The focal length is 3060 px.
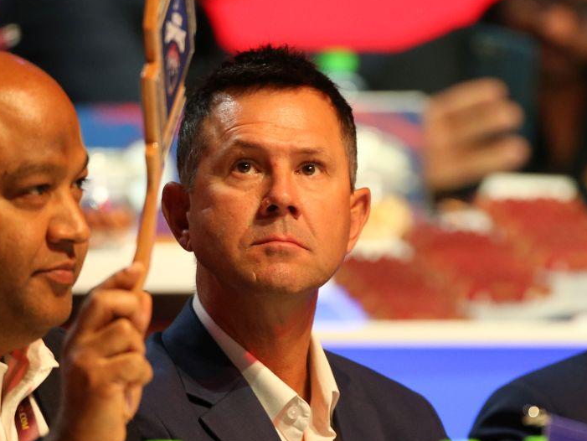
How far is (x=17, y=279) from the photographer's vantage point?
163 inches

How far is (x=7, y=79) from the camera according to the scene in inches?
166

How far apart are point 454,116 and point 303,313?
5.92 metres

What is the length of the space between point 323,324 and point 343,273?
607 mm

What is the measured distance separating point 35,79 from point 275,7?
381 inches

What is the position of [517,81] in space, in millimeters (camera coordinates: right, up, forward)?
(884, 548, 12090)

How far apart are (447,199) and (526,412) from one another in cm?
451

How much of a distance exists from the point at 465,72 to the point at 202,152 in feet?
23.9

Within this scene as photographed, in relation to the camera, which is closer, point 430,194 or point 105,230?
point 105,230

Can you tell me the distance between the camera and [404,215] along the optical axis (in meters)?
8.92

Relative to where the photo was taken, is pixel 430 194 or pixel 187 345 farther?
pixel 430 194

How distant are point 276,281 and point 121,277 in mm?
973

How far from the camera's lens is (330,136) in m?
4.85

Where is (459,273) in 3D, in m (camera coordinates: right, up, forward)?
(0.44, -0.14, 8.21)

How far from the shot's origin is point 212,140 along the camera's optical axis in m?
4.81

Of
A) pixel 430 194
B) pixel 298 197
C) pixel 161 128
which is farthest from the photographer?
pixel 430 194

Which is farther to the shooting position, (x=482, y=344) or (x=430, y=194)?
(x=430, y=194)

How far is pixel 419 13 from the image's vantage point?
556 inches

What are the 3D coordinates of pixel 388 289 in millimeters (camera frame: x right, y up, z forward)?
(245, -179, 7932)

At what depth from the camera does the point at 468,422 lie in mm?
7288

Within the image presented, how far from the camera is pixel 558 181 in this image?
10.3 meters

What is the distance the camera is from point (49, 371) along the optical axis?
176 inches

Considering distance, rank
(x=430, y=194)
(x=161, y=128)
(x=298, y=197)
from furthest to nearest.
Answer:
(x=430, y=194) → (x=298, y=197) → (x=161, y=128)
